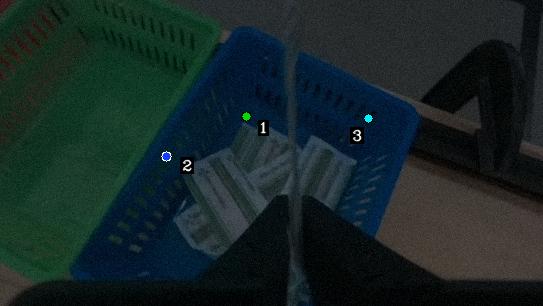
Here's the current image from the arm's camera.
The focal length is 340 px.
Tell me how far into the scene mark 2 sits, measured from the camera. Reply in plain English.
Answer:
Looks like 17.4 cm.
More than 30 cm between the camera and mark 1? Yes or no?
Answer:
no
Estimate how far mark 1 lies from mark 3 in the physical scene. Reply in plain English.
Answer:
About 8.0 cm.
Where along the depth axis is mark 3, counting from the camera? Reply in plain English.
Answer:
The camera is 19.9 cm from mark 3.
